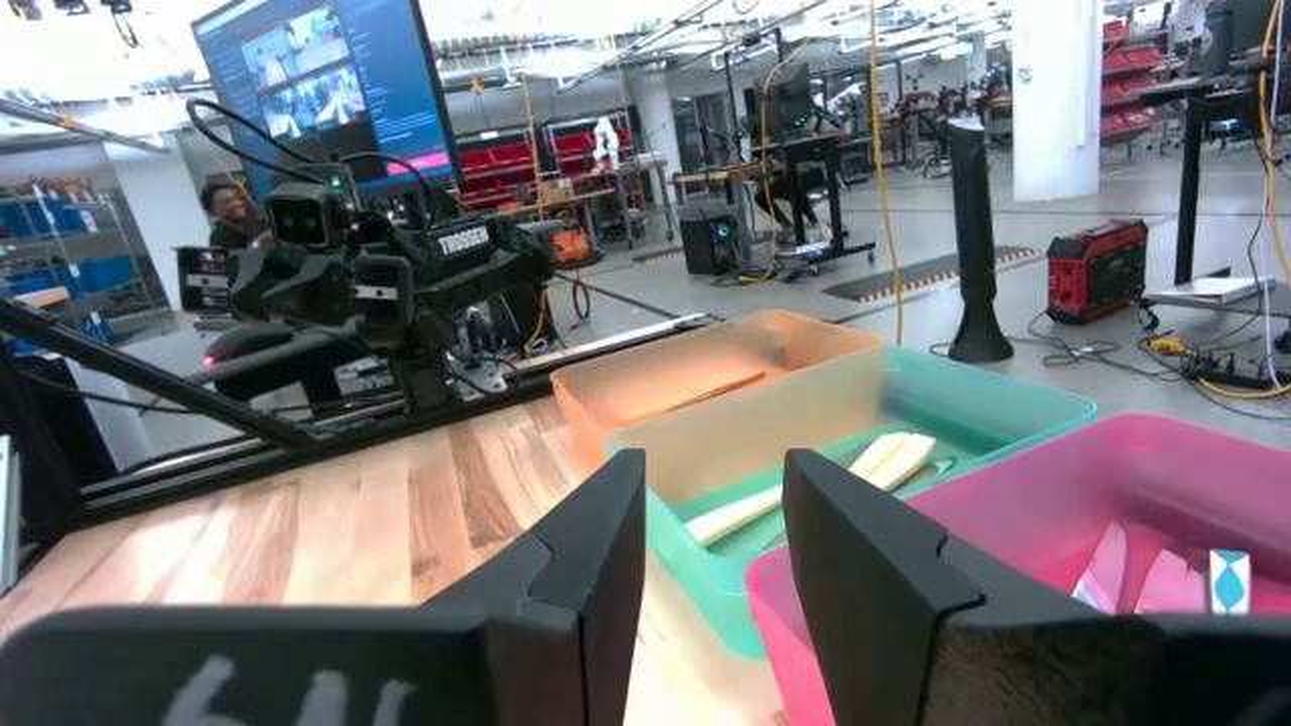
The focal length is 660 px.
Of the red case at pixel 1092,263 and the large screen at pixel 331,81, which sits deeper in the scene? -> Ranking the red case at pixel 1092,263 and the large screen at pixel 331,81 by depth, the farther comes out as the red case.
